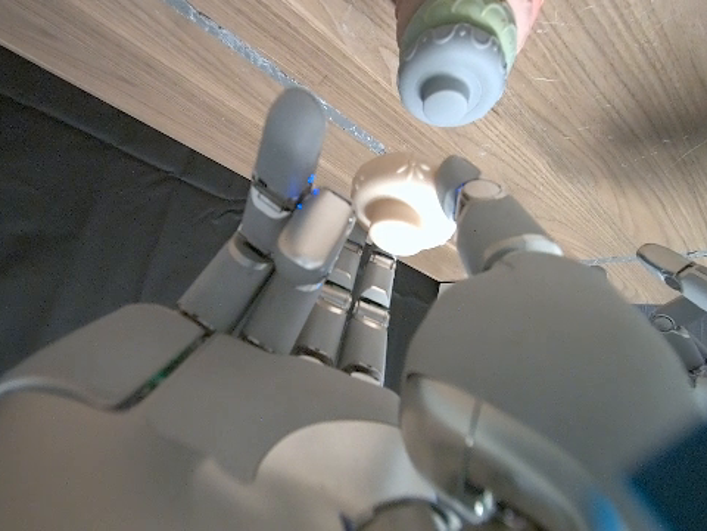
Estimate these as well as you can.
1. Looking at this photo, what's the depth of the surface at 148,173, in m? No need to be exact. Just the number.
0.47
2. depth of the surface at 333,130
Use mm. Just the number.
393
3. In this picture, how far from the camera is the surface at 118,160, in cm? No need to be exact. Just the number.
45
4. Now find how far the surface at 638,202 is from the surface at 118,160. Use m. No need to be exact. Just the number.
0.65
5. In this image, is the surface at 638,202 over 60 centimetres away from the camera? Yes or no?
no
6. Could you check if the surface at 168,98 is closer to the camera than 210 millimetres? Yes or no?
no
